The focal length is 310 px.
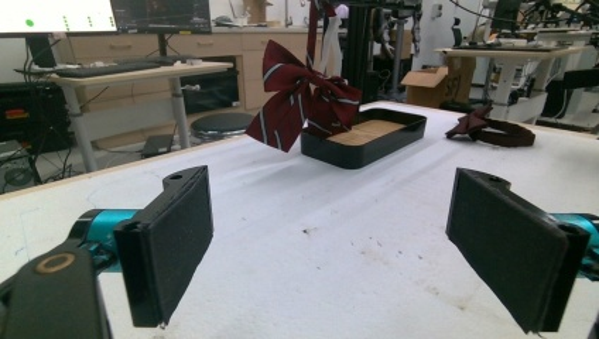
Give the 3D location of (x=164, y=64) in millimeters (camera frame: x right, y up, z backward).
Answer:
(-698, 544, -1575)

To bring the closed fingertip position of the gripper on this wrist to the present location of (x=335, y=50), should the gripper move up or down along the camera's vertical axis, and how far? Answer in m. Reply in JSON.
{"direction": "up", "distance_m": 0.148}

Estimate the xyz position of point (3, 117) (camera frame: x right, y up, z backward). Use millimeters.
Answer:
(-1925, 336, -1981)

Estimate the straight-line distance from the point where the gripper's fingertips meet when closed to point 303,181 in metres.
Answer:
0.22

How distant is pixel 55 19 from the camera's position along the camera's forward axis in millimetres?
1297

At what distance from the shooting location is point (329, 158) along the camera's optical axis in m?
0.38

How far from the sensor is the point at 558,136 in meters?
0.48

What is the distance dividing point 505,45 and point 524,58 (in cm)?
39.3

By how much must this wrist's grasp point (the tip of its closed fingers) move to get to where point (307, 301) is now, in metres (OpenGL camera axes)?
(-0.005, -0.073, -0.073)

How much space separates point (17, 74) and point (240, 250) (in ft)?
9.65

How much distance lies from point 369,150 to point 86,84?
47.59 inches

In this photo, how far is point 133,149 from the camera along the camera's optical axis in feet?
7.42

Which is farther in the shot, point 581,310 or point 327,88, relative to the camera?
point 327,88

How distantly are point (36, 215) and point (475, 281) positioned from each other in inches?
14.34

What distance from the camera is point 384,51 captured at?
348.9cm

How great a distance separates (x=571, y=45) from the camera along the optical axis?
168.2 centimetres

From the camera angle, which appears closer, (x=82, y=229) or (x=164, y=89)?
(x=82, y=229)

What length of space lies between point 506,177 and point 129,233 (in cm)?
39.0

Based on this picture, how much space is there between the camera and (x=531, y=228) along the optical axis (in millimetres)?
67

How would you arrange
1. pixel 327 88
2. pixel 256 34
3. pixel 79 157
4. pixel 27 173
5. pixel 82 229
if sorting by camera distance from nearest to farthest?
1. pixel 82 229
2. pixel 327 88
3. pixel 27 173
4. pixel 79 157
5. pixel 256 34

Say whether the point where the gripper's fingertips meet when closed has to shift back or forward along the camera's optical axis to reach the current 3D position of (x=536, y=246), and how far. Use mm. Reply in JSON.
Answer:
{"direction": "back", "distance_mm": 48}

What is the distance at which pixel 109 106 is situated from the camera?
2.11 metres

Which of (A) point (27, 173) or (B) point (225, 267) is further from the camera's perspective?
(A) point (27, 173)

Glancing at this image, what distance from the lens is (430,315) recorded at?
17.6 centimetres

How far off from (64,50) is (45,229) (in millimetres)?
2322

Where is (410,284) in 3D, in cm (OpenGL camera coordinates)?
(7.2, -7.5, -19.8)

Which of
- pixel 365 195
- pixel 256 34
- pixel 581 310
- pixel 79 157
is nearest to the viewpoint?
pixel 581 310
